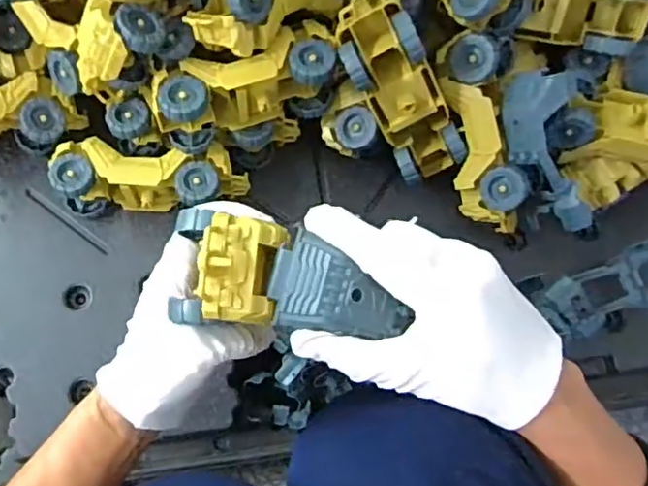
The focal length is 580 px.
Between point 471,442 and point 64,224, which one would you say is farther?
point 64,224

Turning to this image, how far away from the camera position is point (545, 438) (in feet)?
1.008

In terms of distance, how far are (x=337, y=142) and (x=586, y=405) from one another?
0.315 m

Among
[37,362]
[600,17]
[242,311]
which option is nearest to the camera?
[242,311]

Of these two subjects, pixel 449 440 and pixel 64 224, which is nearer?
pixel 449 440

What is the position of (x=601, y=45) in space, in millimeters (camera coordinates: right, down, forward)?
(236, -168, 535)

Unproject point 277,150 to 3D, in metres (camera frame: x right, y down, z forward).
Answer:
(-0.047, -0.090, 0.583)

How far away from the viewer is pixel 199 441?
538 millimetres

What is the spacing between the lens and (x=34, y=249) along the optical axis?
1.775ft

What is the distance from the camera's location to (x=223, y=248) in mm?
292

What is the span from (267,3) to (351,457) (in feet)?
1.185

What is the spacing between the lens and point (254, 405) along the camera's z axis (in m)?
0.536

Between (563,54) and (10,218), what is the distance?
0.552m

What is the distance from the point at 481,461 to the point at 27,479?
0.246 m

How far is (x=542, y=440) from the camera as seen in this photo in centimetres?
30.8

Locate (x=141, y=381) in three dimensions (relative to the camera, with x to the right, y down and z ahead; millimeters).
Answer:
(-101, 77, 314)

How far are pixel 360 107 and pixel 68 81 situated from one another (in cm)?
26.1

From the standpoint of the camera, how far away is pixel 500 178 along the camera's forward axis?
0.519m

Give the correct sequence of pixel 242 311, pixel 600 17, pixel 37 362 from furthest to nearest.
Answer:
1. pixel 600 17
2. pixel 37 362
3. pixel 242 311

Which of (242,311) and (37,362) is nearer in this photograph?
(242,311)

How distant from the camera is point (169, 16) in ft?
1.669

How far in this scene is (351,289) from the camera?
0.292 meters

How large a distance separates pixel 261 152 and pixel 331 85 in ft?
0.315
